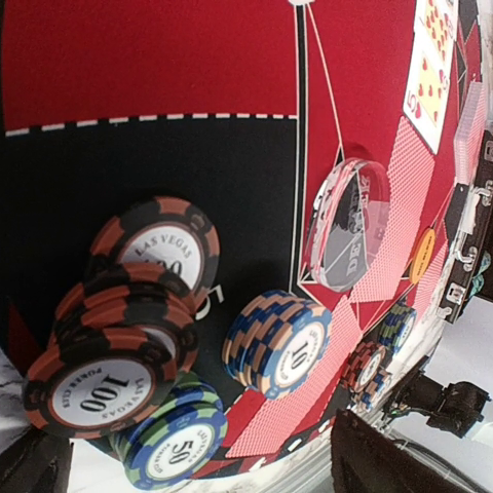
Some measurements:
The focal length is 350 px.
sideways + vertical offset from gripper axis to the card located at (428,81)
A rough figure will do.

right: 0.15 m, up: 0.12 m

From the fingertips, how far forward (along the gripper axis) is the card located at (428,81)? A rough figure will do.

approximately 0.14 m

